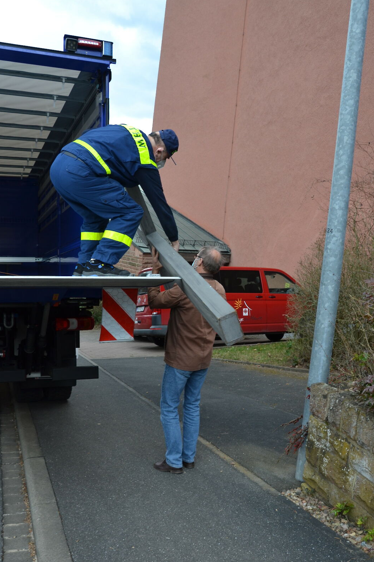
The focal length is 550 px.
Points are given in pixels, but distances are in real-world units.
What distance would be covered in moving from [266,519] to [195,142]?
16.4 meters

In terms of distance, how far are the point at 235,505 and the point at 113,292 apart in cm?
178

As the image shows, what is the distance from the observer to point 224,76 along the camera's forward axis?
17218mm

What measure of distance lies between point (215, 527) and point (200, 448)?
1582 millimetres

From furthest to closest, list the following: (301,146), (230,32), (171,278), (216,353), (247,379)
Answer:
(230,32) → (301,146) → (216,353) → (247,379) → (171,278)

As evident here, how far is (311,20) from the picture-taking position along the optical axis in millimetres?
13072

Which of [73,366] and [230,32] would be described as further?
[230,32]

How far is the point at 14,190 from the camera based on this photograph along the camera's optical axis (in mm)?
9082

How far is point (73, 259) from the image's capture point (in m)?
6.24

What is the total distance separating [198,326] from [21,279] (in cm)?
149

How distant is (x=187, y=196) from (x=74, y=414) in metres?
13.8

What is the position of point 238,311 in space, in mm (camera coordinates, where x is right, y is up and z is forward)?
(1129, -663, 11999)

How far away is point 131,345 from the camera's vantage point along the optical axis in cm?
1314

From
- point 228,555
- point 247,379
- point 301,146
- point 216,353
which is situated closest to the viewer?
point 228,555

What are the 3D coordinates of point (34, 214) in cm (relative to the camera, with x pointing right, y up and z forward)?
(-252, 110, 917)

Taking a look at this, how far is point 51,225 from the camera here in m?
7.96

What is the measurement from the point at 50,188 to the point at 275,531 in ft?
19.7

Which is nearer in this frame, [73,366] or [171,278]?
[171,278]

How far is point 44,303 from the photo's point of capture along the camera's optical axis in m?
5.09

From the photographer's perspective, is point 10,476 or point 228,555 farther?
point 10,476

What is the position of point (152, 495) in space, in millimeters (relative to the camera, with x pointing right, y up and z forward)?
(-244, -1530, 3905)

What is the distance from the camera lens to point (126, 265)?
44.2 feet

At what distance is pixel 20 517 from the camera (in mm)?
3611
